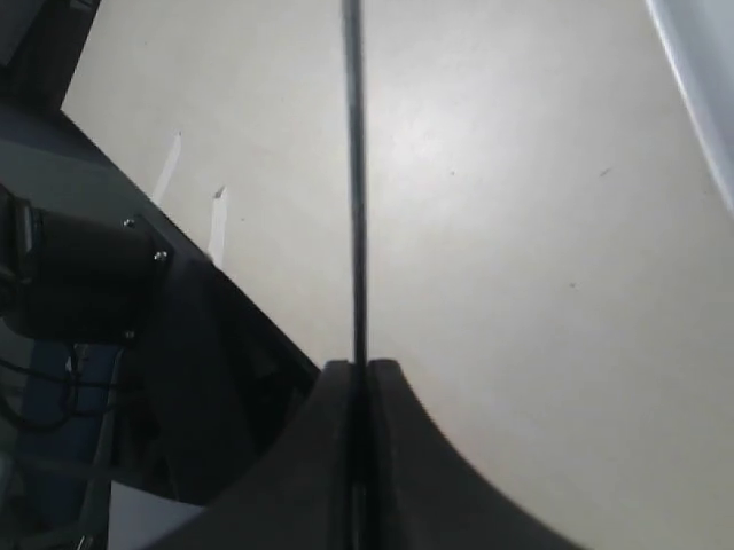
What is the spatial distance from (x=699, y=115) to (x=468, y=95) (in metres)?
0.11

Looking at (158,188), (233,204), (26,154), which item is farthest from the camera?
(26,154)

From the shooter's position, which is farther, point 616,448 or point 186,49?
point 186,49

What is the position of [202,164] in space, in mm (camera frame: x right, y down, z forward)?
(-135, -73, 474)

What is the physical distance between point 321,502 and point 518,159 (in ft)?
0.74

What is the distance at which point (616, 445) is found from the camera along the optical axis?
0.21m

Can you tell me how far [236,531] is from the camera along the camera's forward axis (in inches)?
2.40

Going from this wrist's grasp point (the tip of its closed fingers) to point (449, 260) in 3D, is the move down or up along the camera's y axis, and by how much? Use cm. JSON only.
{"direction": "up", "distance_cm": 2.8}

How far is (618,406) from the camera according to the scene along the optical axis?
21.6 centimetres

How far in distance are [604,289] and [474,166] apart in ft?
0.29

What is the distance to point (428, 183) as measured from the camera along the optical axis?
0.30 meters

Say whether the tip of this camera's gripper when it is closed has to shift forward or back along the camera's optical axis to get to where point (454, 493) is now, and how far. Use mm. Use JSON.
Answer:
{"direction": "back", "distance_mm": 49}

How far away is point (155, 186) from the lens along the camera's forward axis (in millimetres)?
526

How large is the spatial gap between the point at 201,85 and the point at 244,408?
28.5 centimetres

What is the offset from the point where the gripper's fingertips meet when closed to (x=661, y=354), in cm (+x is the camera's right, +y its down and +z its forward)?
(10.9, 0.6, 8.9)

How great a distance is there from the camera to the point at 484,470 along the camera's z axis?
0.816 feet

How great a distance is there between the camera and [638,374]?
213 mm

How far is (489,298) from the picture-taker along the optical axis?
0.26 m

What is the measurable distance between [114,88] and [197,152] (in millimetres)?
248

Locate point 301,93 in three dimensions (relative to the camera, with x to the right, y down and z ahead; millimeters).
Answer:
(-44, -111, 396)

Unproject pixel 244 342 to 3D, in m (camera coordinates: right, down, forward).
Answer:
(-0.083, 0.063, 0.394)

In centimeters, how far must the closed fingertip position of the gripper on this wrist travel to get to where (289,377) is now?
24.6

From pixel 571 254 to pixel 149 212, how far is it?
14.77 inches

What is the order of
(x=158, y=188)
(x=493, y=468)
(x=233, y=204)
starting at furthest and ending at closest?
(x=158, y=188)
(x=233, y=204)
(x=493, y=468)

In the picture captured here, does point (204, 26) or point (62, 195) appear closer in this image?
point (204, 26)

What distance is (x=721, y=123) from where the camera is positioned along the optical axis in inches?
8.15

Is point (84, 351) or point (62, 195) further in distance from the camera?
point (62, 195)
